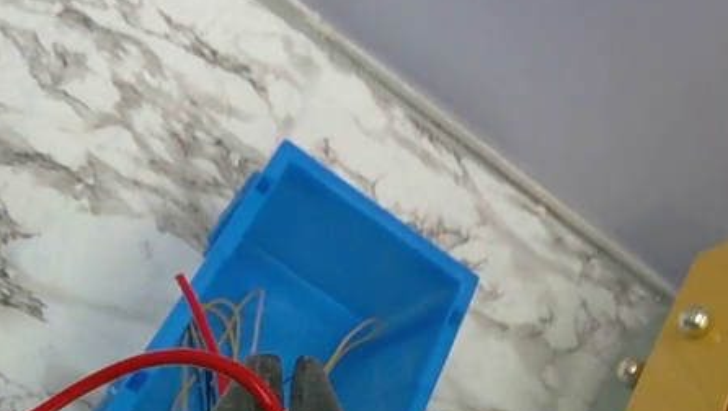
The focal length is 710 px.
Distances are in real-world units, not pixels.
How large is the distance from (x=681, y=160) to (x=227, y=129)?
0.372 m

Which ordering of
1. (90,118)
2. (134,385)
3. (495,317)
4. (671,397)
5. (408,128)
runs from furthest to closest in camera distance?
1. (408,128)
2. (495,317)
3. (90,118)
4. (671,397)
5. (134,385)

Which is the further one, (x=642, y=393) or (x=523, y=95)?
(x=523, y=95)

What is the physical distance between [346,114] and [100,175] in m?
0.216

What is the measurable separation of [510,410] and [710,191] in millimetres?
254

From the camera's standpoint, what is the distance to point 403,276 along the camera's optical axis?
0.465 m

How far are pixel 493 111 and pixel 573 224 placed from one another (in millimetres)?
134

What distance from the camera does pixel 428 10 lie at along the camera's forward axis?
0.598 m

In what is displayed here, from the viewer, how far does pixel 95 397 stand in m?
0.418

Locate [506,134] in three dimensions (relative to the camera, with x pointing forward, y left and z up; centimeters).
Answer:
(66.1, -12.8, 6.2)

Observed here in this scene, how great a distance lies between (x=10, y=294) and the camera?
1.384 ft

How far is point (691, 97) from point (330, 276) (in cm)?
30.8

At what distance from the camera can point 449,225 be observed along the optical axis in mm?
611

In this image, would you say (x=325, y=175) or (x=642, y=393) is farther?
(x=642, y=393)

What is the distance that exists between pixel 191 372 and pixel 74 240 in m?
0.117

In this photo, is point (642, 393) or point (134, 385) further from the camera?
point (642, 393)

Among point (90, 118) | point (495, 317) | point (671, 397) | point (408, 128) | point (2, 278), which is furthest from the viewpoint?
point (408, 128)

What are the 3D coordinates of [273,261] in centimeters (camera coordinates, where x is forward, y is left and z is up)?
(50.6, 6.6, -4.1)

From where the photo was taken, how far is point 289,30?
618 millimetres

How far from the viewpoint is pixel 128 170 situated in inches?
19.47

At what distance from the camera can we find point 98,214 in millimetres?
470

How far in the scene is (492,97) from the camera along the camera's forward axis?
63.8cm

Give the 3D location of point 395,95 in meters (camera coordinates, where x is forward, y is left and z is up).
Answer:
(0.645, -0.027, 0.096)
